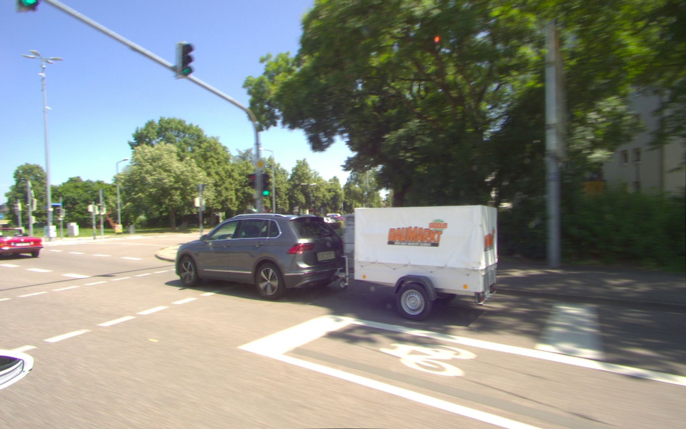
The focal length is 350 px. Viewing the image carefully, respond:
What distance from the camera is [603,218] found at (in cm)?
914

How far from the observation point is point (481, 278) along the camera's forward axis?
4.89 m

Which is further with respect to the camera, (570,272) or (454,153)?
(454,153)

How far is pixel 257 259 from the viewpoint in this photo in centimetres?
686

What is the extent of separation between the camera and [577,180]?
980cm

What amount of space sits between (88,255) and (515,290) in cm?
1816

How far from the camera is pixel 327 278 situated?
6.50 meters

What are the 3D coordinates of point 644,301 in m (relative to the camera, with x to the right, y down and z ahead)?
(5.19, 1.34, 6.05)

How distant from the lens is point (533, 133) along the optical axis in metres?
10.2

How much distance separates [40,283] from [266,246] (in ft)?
21.8

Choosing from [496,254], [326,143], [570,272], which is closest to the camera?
[496,254]

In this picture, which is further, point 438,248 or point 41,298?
point 41,298

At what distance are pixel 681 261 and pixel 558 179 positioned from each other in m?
3.17

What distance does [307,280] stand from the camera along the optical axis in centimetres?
639

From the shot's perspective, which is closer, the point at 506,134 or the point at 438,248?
the point at 438,248

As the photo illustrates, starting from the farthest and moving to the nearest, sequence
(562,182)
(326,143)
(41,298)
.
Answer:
(326,143), (562,182), (41,298)

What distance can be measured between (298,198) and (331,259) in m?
74.0

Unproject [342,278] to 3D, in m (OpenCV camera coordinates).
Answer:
(-0.02, 1.07, 6.79)

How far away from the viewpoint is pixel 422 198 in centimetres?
1248

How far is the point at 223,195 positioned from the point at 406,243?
5537 cm

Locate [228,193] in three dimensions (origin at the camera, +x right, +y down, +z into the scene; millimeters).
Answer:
(-19159, -4444, 58287)

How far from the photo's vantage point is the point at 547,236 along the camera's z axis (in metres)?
9.82

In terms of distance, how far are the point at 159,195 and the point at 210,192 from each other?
21.7ft
